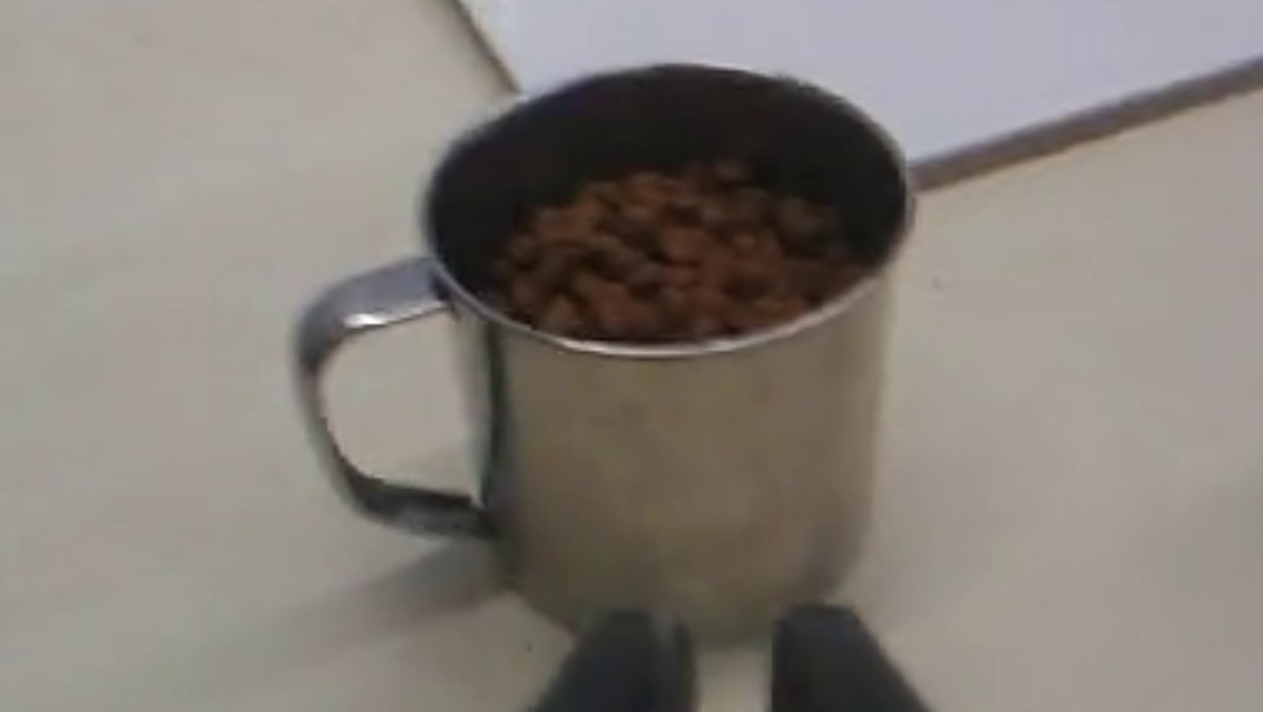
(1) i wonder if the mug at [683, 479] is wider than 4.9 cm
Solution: yes
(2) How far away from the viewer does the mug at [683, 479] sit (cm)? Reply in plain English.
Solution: 26.2 cm from the camera.
